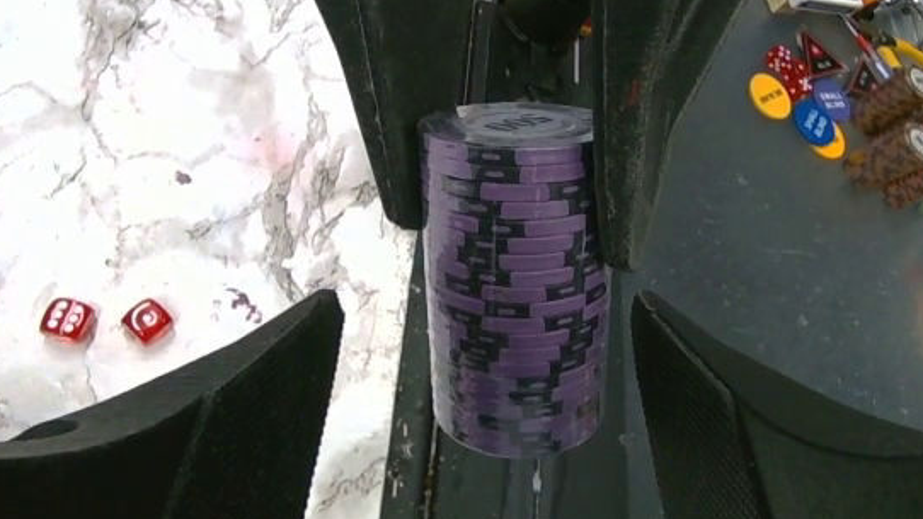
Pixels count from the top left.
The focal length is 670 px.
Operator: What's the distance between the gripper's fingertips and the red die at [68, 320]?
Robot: The separation between the fingertips and the red die at [68, 320] measures 0.264 metres.
